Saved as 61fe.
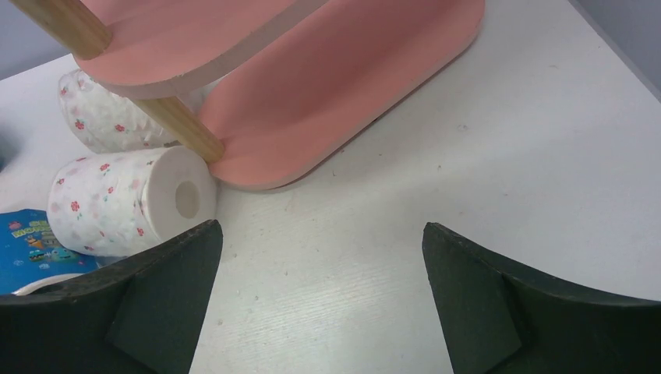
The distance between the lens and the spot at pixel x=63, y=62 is 57 centimeters.
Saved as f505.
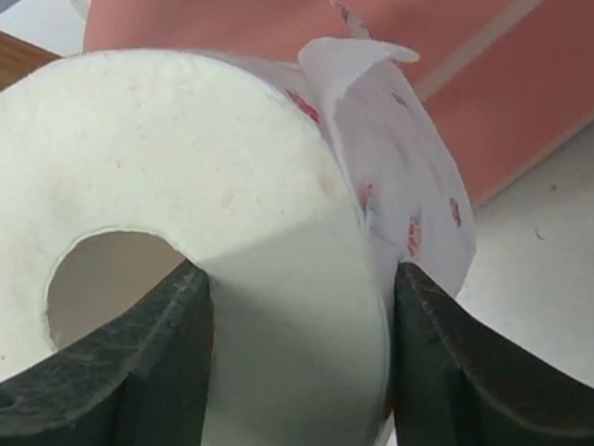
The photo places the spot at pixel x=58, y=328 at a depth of 15 centimeters.
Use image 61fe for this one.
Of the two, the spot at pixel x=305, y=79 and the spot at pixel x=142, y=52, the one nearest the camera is the spot at pixel x=142, y=52.
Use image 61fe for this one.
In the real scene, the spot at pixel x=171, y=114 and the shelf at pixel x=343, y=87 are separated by 18 centimeters, point to point.
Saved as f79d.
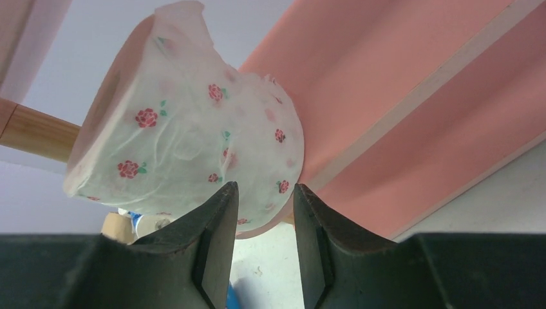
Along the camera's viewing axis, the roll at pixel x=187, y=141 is 13 centimeters out.
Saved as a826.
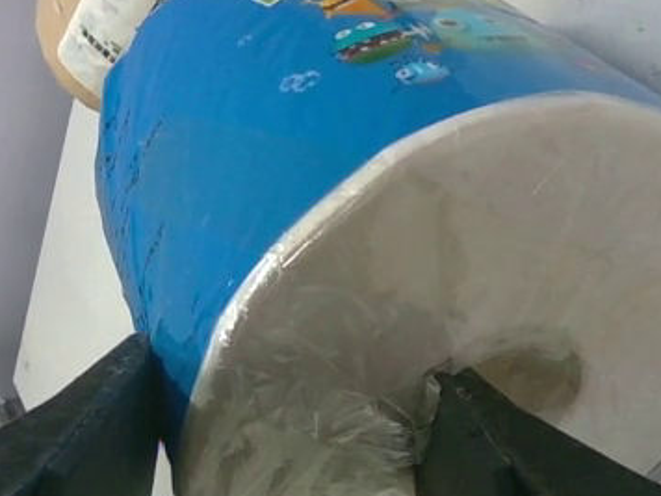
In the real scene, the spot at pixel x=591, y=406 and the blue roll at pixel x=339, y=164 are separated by 7 centimeters, point to point.
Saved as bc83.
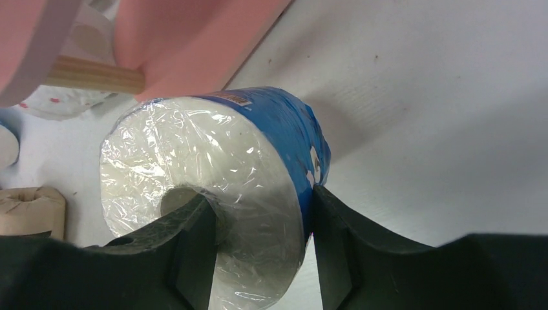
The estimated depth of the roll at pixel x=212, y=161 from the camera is 12 centimeters.
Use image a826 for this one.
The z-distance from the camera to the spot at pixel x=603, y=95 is 11 centimeters.
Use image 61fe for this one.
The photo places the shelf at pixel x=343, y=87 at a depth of 38 centimeters.
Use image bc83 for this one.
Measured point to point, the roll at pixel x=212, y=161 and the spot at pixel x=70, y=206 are 47 centimeters apart.
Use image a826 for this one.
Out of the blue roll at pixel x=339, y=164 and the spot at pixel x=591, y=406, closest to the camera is the blue roll at pixel x=339, y=164.
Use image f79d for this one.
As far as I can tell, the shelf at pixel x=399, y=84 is 16 centimeters from the camera.
